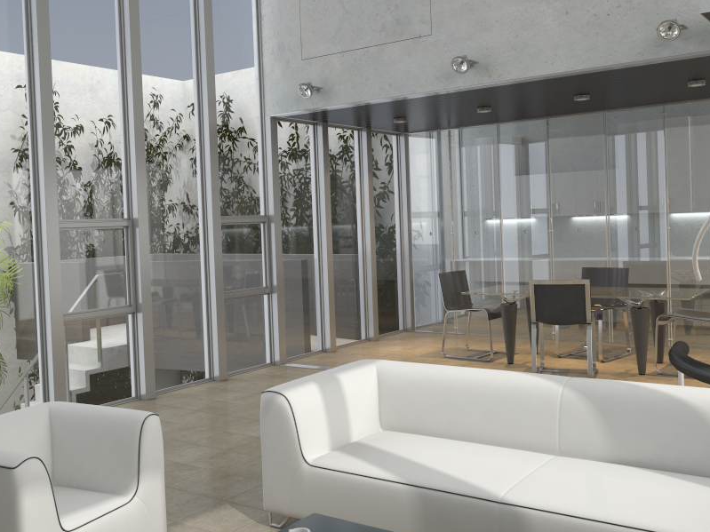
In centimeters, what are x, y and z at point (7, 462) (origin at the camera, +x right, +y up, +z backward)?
(-127, -72, -289)

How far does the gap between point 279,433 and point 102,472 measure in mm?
846

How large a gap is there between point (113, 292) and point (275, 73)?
9.75 feet

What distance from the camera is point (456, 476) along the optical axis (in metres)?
3.51

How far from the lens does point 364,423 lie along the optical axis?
4269 millimetres

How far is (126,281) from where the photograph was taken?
699 cm

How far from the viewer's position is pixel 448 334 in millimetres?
10390

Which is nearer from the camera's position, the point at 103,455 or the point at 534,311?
the point at 103,455

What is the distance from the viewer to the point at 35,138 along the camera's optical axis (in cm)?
621

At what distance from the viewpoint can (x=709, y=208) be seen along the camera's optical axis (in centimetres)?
852

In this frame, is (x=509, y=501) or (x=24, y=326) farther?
(x=24, y=326)

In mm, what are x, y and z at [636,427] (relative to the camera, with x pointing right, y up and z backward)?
(1267, -726, -3589)

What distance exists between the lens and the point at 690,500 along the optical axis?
3118 millimetres

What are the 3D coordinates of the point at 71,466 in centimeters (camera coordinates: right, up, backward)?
(-128, -91, -358)

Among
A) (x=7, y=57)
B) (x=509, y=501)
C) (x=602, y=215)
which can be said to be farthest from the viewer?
(x=602, y=215)

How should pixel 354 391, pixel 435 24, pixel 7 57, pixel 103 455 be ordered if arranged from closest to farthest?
pixel 103 455 < pixel 354 391 < pixel 7 57 < pixel 435 24

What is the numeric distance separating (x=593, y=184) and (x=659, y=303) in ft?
6.40

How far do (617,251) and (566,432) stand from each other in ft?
19.0

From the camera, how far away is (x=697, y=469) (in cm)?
345

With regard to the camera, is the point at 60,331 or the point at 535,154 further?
the point at 535,154

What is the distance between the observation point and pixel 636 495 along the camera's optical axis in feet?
10.5

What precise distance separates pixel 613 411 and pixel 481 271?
256 inches

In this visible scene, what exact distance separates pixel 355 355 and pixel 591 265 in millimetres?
2969
